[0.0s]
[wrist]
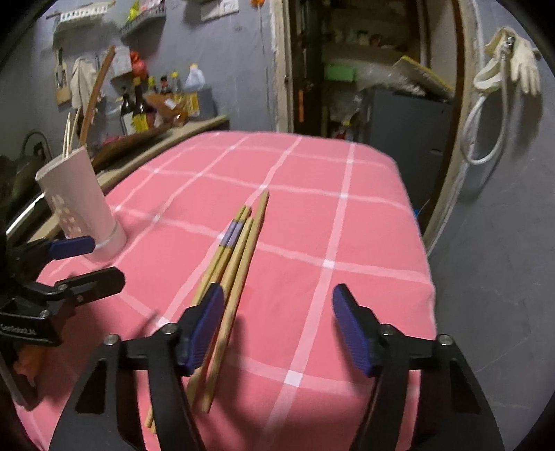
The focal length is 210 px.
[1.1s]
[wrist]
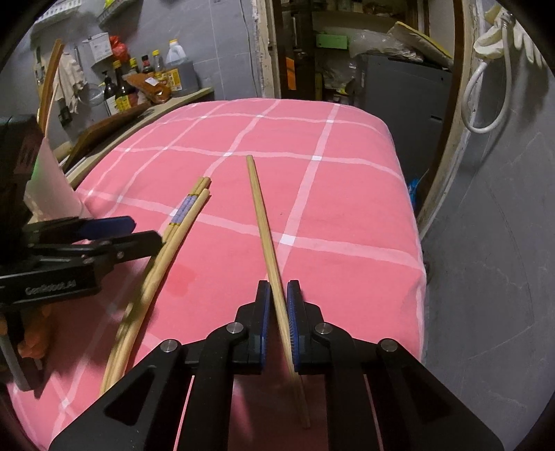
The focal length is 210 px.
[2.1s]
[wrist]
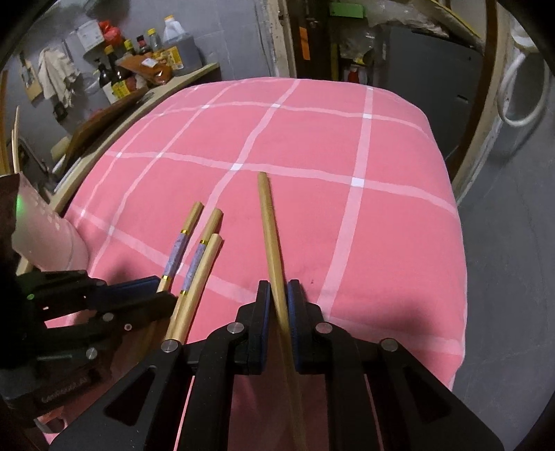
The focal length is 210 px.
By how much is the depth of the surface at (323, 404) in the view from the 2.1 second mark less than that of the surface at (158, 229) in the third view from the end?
14.7 cm
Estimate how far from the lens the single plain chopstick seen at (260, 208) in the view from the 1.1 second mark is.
approx. 16.8 cm
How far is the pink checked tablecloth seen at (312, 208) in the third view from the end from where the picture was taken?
approx. 23.8 cm
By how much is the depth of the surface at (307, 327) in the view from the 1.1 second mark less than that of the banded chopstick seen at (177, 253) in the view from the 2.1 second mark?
6.2 cm
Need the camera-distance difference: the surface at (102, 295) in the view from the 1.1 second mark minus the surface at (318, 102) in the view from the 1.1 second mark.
approx. -20.3 cm
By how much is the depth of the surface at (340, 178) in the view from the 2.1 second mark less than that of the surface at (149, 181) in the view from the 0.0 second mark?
16.0 cm
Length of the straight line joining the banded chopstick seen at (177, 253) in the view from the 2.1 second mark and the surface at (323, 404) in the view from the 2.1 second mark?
approx. 13.8 cm
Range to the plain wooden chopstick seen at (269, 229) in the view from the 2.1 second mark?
approx. 14.0 cm
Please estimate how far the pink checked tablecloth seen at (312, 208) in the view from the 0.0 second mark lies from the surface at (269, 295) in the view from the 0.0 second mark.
approx. 11.7 cm
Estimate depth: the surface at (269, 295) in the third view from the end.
approx. 16.2 cm
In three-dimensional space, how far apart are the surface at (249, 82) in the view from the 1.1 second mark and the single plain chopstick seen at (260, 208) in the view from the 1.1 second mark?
approx. 71.4 cm
